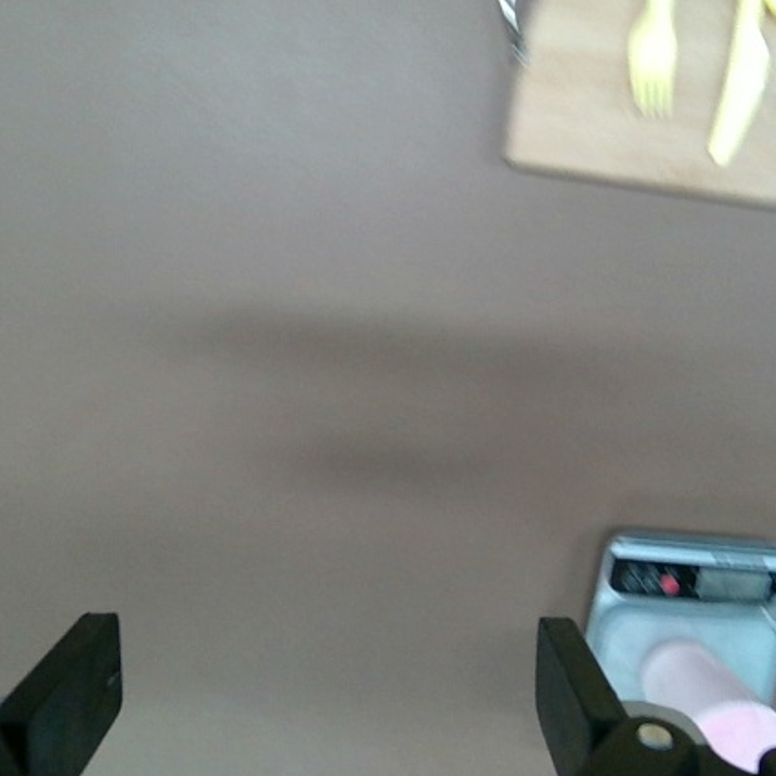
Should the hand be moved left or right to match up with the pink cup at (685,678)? Right.
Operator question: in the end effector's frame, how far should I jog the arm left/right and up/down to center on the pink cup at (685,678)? Right by 22.2 centimeters; down by 17.9 centimeters.
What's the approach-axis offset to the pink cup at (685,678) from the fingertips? 30.3 centimeters.
